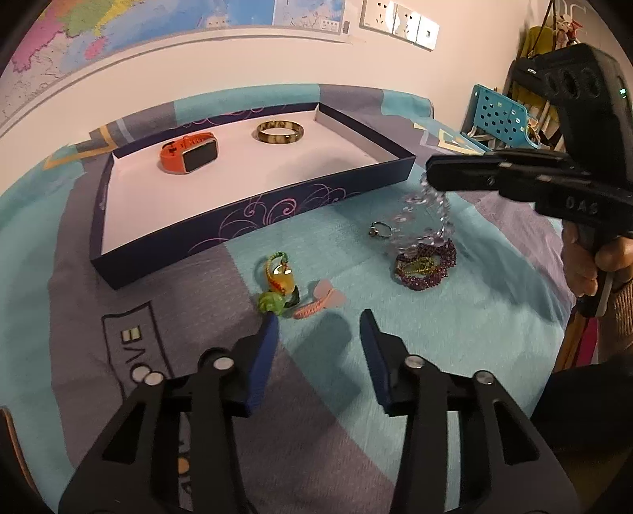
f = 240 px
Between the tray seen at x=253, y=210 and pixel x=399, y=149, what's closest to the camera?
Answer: tray seen at x=253, y=210
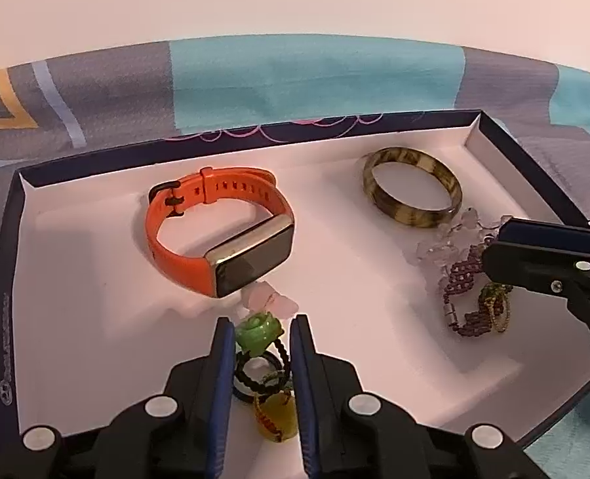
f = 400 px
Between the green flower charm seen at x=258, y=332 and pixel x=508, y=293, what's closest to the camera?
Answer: green flower charm seen at x=258, y=332
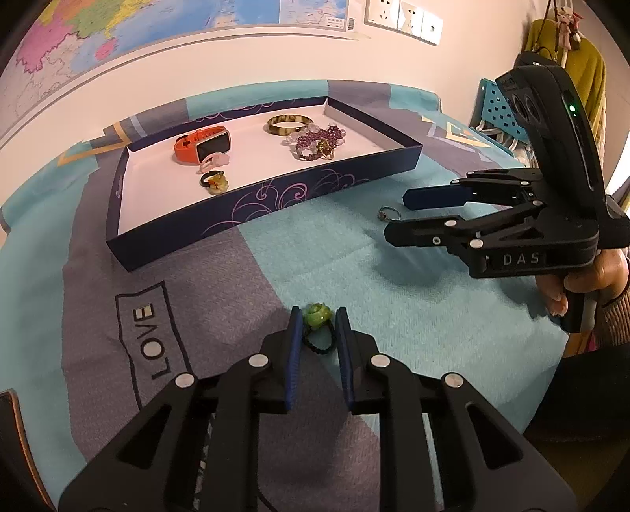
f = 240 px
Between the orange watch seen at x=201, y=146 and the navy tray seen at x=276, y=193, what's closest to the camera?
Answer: navy tray
